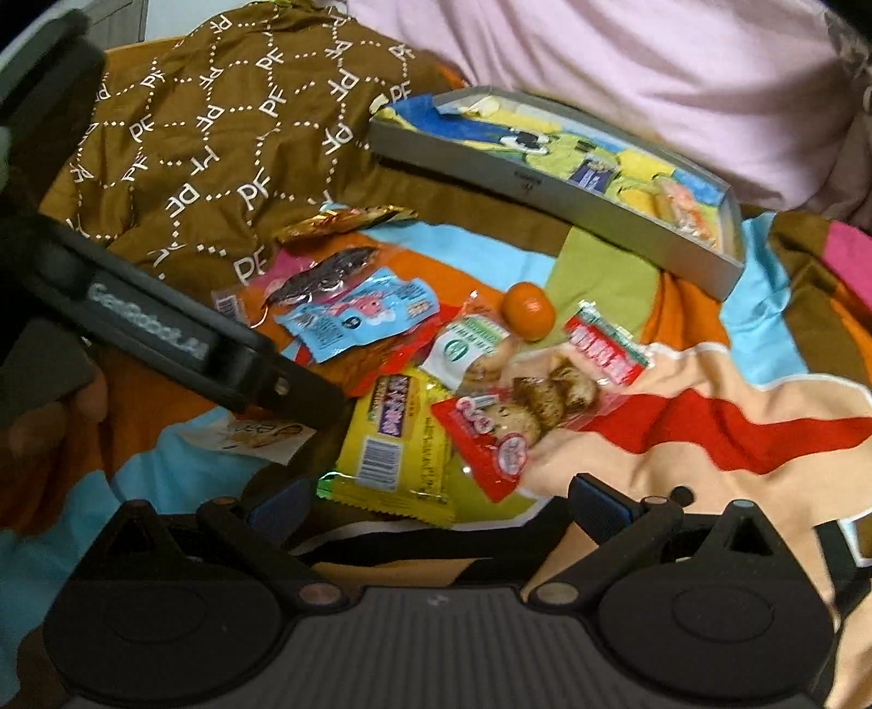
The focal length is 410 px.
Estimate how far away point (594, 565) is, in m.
0.062
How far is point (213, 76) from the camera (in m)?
0.296
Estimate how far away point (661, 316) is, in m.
0.251
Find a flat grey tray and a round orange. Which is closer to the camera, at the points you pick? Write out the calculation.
Flat grey tray: pixel (550, 180), depth ≈ 26.9 cm
Round orange: pixel (527, 311), depth ≈ 24.0 cm
Depths: 24.0 < 26.9
Answer: round orange
